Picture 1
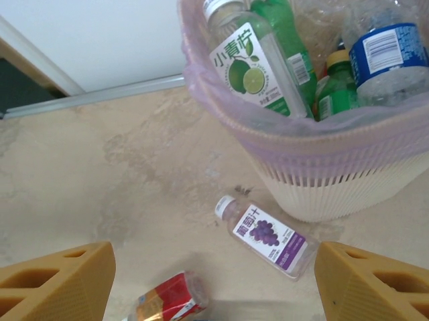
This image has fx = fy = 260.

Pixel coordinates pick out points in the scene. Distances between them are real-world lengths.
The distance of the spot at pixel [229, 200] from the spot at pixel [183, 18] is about 0.274 m.
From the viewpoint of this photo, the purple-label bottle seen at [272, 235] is 0.378 m away.
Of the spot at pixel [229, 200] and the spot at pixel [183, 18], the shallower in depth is the spot at pixel [183, 18].
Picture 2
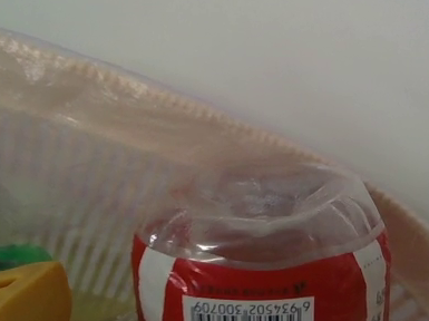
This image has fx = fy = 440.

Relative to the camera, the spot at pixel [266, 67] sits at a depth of 0.330 m.
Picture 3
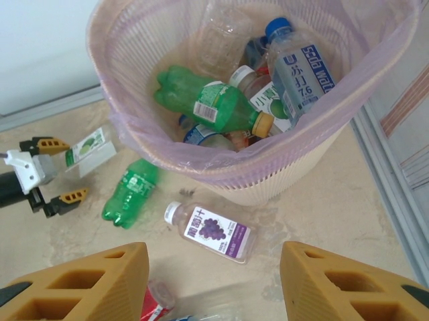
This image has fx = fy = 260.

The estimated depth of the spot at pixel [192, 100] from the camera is 0.332 m.
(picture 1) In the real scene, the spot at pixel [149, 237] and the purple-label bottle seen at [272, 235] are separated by 0.229 m, point to point.
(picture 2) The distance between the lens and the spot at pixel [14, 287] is 0.085 m.
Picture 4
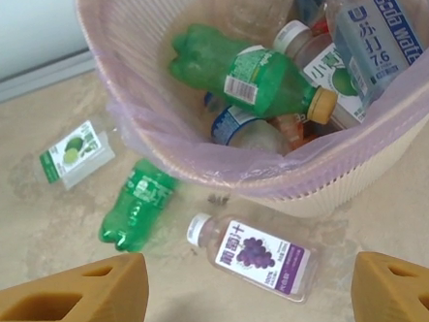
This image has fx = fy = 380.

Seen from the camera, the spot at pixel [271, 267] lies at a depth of 0.430 m.
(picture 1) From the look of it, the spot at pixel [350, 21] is 0.265 m from the camera.
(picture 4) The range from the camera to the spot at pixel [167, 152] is 0.207 m.
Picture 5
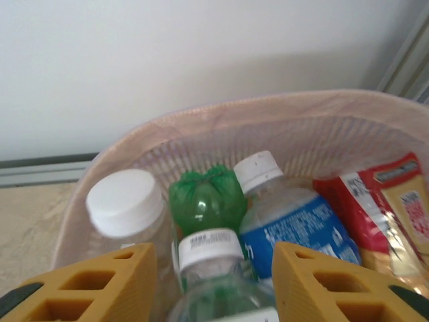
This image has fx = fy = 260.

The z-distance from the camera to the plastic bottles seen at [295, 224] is 0.155 m.
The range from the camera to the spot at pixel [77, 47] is 0.375 m.
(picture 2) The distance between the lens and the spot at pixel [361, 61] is 0.294 m.
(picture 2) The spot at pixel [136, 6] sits 0.353 m from the camera.
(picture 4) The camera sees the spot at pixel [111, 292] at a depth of 0.076 m.
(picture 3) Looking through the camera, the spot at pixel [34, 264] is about 0.523 m away.
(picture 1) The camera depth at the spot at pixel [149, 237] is 0.484 m.
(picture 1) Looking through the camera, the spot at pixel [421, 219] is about 0.362 m away.
